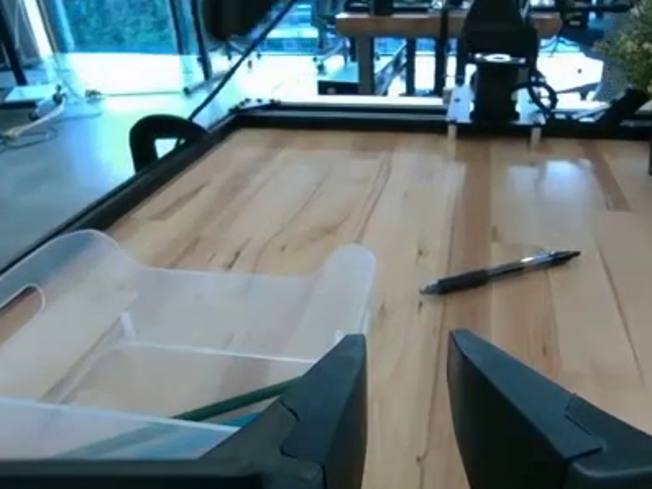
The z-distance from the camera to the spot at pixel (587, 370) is 31.2 centimetres.
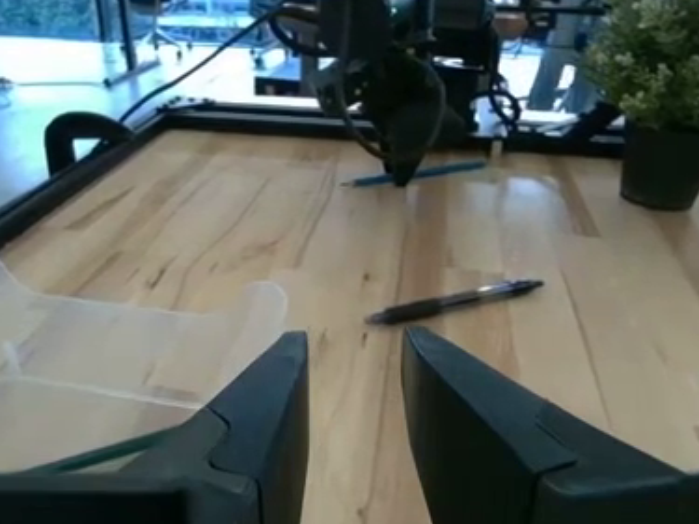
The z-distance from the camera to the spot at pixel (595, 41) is 57.6 centimetres.
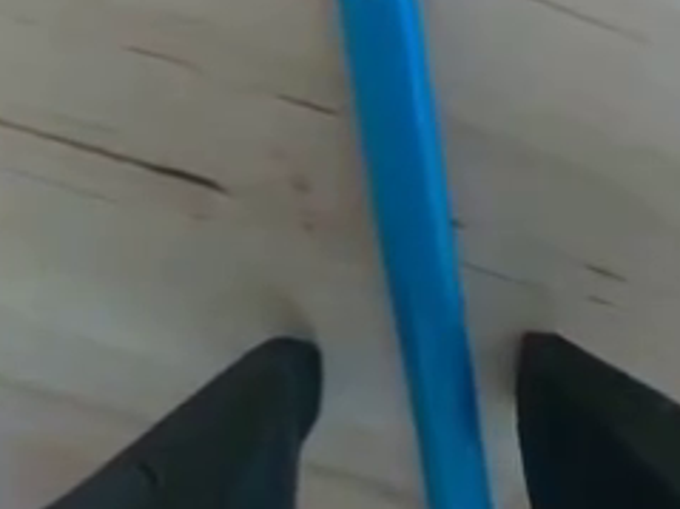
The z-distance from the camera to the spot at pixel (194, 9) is 8.2 centimetres.
